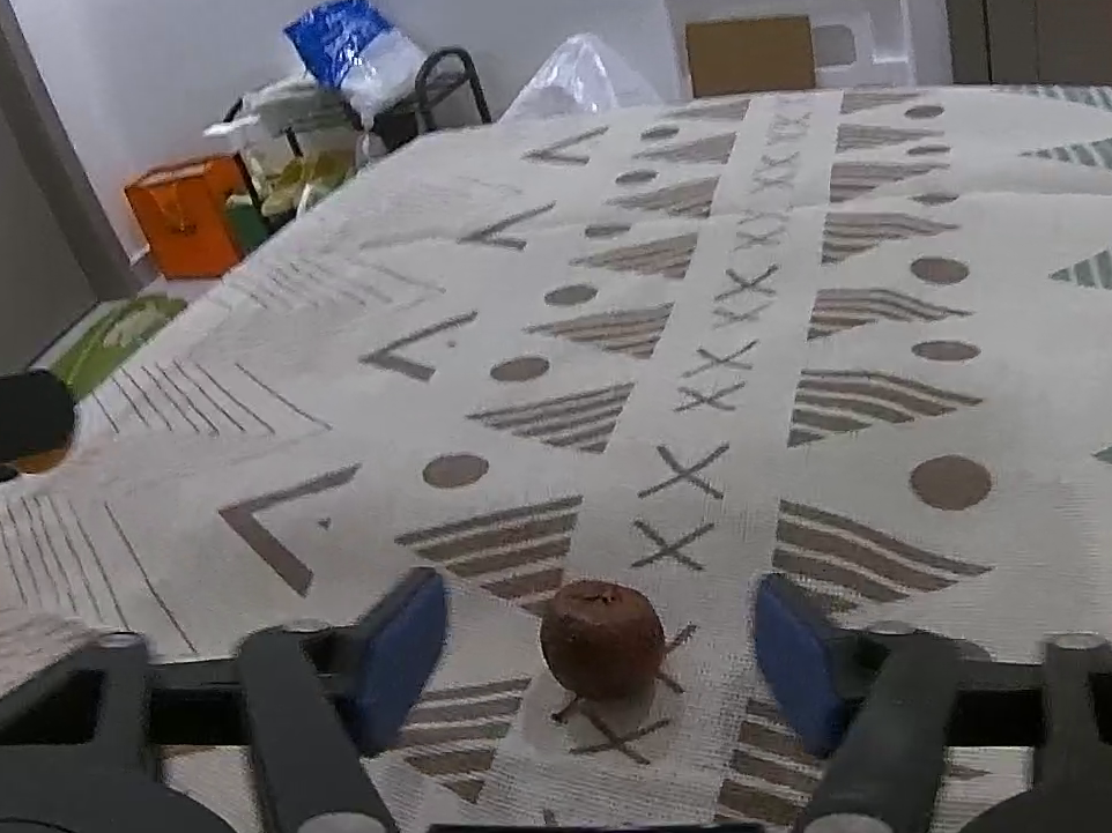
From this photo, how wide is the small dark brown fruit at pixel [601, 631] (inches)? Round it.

~1 in

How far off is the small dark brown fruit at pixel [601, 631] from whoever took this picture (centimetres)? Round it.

~16 cm

